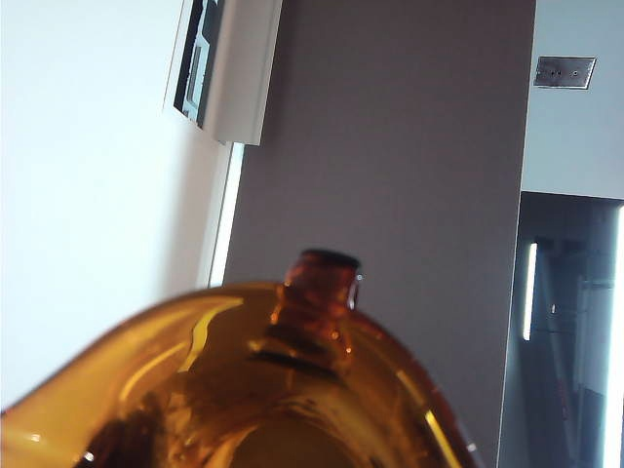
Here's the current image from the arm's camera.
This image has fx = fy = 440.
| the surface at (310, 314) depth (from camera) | 0.074 m |
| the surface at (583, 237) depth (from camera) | 2.283 m |
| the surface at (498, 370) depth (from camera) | 0.440 m |
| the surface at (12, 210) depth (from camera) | 0.273 m |
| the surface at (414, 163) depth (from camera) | 0.490 m |
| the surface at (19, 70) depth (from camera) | 0.267 m |
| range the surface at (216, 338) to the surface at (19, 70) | 0.277 m |
